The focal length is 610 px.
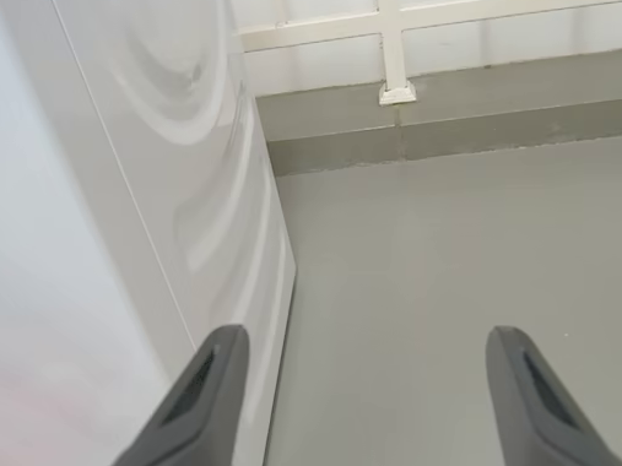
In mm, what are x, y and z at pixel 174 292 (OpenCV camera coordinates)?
(-95, 41, 422)

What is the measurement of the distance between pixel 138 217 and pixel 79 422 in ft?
0.52

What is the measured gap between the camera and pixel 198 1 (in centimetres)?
53.4

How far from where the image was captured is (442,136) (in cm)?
102.0

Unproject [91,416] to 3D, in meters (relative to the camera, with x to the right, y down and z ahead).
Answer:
(-0.152, 0.127, 0.421)

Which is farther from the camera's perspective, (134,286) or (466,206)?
(466,206)

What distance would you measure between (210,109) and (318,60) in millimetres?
643

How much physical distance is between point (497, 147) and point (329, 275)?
410 mm

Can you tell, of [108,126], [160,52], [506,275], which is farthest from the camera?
[506,275]

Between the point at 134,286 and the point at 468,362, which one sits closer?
the point at 134,286

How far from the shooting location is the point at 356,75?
3.751 ft

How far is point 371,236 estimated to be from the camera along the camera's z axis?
34.35 inches

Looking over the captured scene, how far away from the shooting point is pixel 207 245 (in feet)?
1.63

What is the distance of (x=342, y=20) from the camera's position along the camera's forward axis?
3.349ft

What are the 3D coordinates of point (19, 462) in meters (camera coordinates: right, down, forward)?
(-0.220, 0.174, 0.459)

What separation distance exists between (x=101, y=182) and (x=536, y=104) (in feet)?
2.74

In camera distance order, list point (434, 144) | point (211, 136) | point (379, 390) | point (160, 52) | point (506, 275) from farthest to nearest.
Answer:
point (434, 144) → point (506, 275) → point (379, 390) → point (211, 136) → point (160, 52)

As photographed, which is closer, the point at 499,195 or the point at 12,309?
the point at 12,309

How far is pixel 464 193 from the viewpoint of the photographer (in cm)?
91.8

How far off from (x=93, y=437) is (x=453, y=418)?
12.90 inches

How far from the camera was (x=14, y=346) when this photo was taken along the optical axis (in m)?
0.39

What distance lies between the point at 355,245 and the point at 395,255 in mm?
68

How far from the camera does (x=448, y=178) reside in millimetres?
966
